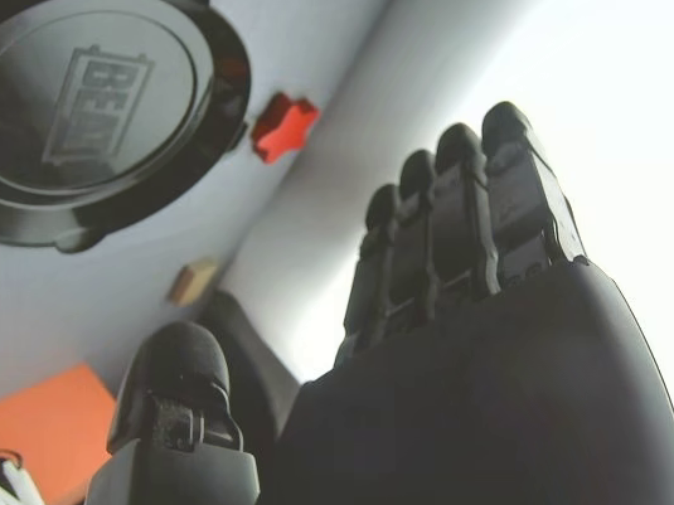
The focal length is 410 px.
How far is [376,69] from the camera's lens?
31.7 centimetres

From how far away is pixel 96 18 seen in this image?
167 millimetres

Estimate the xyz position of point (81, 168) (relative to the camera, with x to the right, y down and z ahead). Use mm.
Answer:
(-128, -43, 220)

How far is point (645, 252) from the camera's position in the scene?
290 millimetres

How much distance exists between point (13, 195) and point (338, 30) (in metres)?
0.21

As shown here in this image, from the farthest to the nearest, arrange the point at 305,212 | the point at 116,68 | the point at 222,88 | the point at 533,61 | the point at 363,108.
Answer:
1. the point at 305,212
2. the point at 363,108
3. the point at 533,61
4. the point at 222,88
5. the point at 116,68

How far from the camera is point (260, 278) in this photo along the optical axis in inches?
17.97

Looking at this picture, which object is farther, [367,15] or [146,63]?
[367,15]

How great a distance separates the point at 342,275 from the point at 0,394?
0.30m

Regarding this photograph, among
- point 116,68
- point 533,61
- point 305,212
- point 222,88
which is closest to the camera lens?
point 116,68

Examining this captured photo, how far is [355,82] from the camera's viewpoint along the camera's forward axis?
327 mm

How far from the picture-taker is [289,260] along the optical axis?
1.415ft

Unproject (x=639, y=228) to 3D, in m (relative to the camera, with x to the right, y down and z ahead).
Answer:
(0.226, -0.018, 0.285)

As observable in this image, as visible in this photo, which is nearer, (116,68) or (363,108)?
(116,68)

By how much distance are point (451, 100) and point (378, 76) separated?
0.06 m

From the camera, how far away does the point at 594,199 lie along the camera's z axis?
29.2 centimetres

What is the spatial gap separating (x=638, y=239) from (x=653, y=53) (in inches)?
5.11

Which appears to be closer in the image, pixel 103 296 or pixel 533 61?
pixel 533 61

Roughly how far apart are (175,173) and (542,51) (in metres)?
0.25

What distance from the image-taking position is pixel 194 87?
228mm

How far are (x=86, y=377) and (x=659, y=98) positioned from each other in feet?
1.72

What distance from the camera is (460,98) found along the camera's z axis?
0.30 meters

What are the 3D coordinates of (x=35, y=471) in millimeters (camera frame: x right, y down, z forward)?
(-243, 178, 348)
